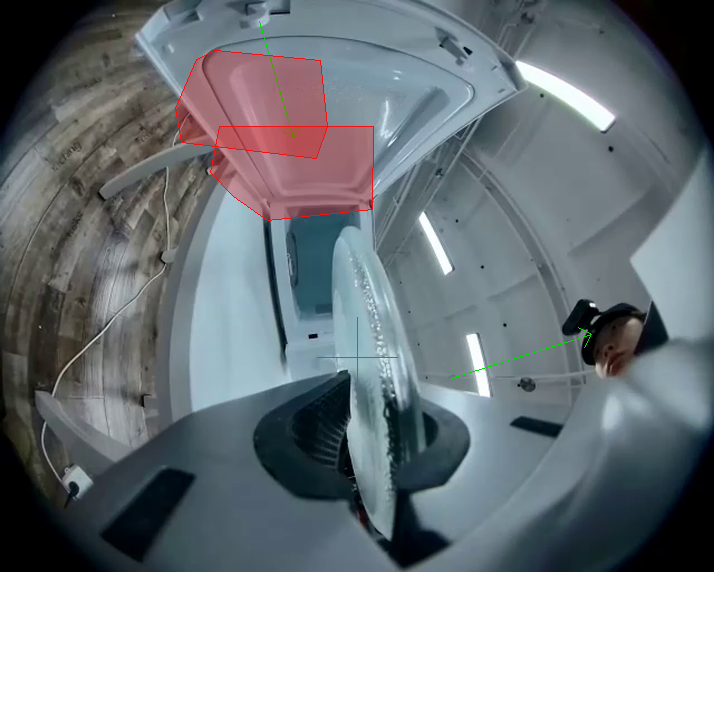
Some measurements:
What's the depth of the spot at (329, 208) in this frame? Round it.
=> roughly 0.4 m
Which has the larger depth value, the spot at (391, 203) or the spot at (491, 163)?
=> the spot at (391, 203)
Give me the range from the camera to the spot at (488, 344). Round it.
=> roughly 2.4 m
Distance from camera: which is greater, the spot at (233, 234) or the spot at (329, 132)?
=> the spot at (233, 234)
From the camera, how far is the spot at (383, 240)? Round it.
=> roughly 4.2 m
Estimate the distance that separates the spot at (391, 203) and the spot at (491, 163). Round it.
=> roughly 2.2 m
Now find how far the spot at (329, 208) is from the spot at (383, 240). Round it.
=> roughly 4.0 m
